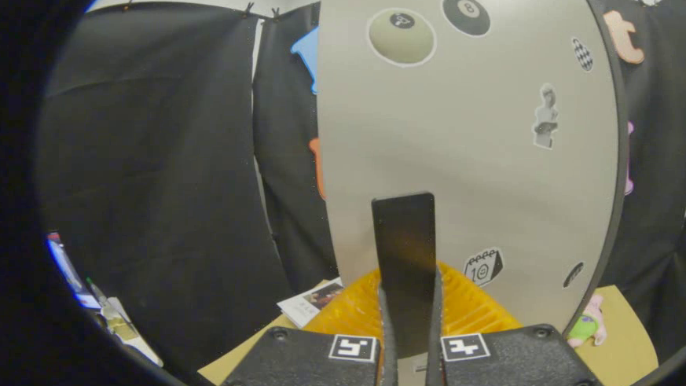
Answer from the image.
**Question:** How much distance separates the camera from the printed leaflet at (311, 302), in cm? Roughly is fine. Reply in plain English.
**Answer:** The depth of the printed leaflet at (311, 302) is 65cm.

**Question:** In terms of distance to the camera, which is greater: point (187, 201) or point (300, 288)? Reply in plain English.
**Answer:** Of point (187, 201) and point (300, 288), the more remote from the camera is point (300, 288).

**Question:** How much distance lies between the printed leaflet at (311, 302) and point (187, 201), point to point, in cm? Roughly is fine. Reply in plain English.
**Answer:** The vector from the printed leaflet at (311, 302) to point (187, 201) has a length of 63cm.

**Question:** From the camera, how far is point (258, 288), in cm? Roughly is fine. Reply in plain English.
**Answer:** From the viewpoint of this photo, point (258, 288) is 104cm away.

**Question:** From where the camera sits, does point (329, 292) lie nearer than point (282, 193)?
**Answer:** yes

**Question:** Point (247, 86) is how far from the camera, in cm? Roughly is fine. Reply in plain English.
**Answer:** The distance from the camera to point (247, 86) is 104cm.

